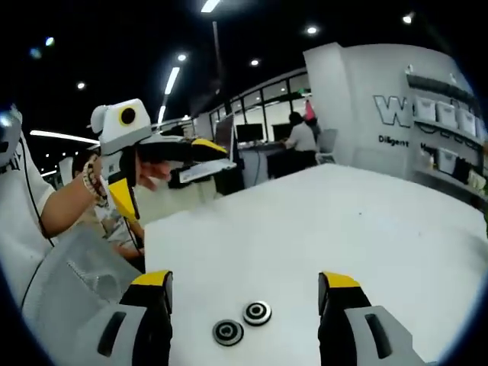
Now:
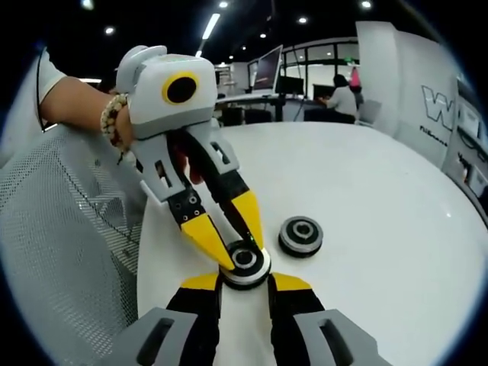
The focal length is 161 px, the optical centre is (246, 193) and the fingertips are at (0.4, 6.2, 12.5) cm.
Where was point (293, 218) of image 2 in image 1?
[249, 304]
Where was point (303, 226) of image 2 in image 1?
[256, 307]
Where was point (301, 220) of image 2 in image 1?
[255, 304]
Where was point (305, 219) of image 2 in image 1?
[257, 302]
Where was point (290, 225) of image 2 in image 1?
[248, 308]
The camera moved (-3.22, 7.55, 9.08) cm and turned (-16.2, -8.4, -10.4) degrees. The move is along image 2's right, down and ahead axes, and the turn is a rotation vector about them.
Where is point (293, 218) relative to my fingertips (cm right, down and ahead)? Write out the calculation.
Same point in image 1: (249, 304)
Lens distortion: too large to triangulate
Depth: about 15.4 cm
Right of the camera: about 4.7 cm
Down from the camera: about 2.4 cm
Offset = (right, down, depth) - fingertips = (4.7, 2.4, 15.4) - (0.4, 6.2, 12.5) = (4.3, -3.8, 2.9) cm
Would the fingertips close on that exact spot? no
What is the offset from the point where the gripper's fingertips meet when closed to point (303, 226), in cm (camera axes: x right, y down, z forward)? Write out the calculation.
Same point in image 1: (256, 307)
Lens distortion: too large to triangulate
Depth: about 14.4 cm
Right of the camera: about 5.5 cm
Down from the camera: about 3.1 cm
Offset = (right, down, depth) - fingertips = (5.5, 3.1, 14.4) - (0.4, 6.2, 12.5) = (5.1, -3.1, 1.9) cm
Would the fingertips close on that exact spot? no
